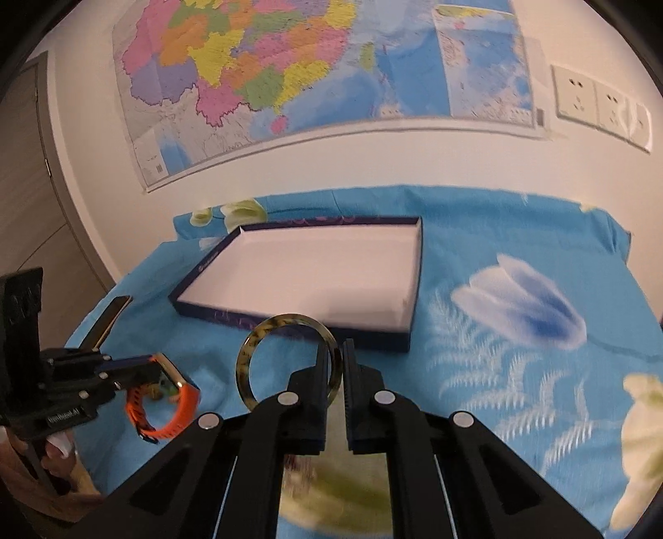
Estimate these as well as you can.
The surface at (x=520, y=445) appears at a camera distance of 4.4 inches.
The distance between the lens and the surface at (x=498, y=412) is 5.4 inches.
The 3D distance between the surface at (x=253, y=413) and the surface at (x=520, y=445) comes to 6.7 inches.
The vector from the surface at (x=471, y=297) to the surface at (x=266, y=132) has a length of 16.2 inches.
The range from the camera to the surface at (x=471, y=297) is 8.9 inches.
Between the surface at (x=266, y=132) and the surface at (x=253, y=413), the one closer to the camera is the surface at (x=253, y=413).
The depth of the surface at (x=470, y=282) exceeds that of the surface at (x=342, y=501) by 4.8 inches.
